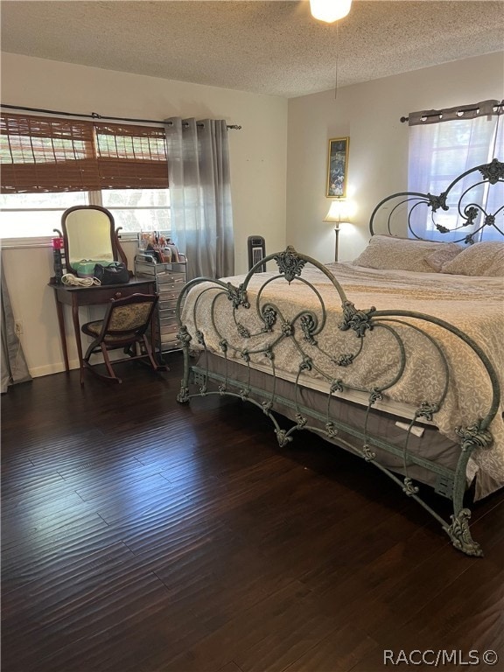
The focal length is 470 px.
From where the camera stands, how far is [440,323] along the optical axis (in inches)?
73.5

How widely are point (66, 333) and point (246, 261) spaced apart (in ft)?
6.91

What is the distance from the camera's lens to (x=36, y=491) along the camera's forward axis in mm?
2387

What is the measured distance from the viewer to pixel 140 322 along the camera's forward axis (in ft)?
12.7

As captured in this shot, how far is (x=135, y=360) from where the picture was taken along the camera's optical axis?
4391 millimetres

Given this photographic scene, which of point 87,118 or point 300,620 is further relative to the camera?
point 87,118

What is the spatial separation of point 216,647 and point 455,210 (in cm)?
368

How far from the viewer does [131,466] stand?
8.54ft

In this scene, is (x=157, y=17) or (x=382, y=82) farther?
(x=382, y=82)

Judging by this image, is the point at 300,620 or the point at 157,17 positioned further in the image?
the point at 157,17

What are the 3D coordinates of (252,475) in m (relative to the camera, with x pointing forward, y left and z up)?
(2.50, 0.00, -0.74)

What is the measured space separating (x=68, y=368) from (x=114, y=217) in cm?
141

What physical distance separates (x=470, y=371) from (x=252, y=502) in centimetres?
116

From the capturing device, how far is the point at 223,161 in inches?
181

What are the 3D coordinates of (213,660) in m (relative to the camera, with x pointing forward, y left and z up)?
(1.50, 0.12, -1.03)

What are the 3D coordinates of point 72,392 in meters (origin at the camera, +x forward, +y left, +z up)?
(3.65, 1.39, -0.44)

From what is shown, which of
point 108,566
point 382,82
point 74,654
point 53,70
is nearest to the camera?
point 74,654

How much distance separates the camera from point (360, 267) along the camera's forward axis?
3973 mm

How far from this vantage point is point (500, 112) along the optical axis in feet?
11.6

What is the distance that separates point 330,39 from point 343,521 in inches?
121

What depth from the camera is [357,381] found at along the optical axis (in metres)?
2.23

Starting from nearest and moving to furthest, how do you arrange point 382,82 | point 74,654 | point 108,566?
point 74,654
point 108,566
point 382,82

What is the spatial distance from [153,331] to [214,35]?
227 centimetres
